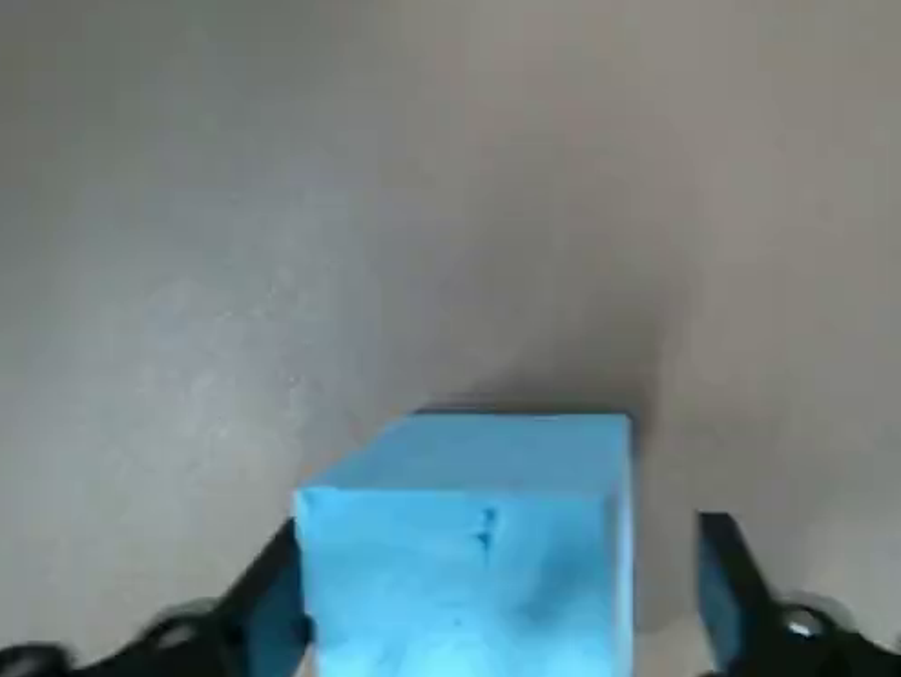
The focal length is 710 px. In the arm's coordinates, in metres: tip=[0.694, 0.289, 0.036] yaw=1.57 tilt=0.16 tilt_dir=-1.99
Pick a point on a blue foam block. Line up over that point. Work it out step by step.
Blue foam block: pixel (471, 568)
Spot straight below the gripper: (516, 526)
Gap right in the picture ≈ -0.002 m
Gap up in the picture ≈ 0.005 m, ignoring height (the point only appears below the landing spot because of the viewpoint)
Picture right, in the arm's axes = (cos(yaw), sin(yaw)) = (cos(1.57), sin(1.57)) = (0.001, 1.000)
Picture up, in the arm's axes = (-sin(yaw), cos(yaw)) = (-1.000, 0.001)
Move = gap right × picture right + gap up × picture up = -0.002 × (0.001, 1.000) + 0.005 × (-1.000, 0.001) = (-0.005, -0.002) m
Target = tip + move = (0.694, 0.289) + (-0.005, -0.002) = (0.689, 0.287) m
Distance to move = √((-0.005)² + (-0.002)²) = 0.005 m
Lined up before the move (within 0.02 m)? 0.005 < 0.02, so yes
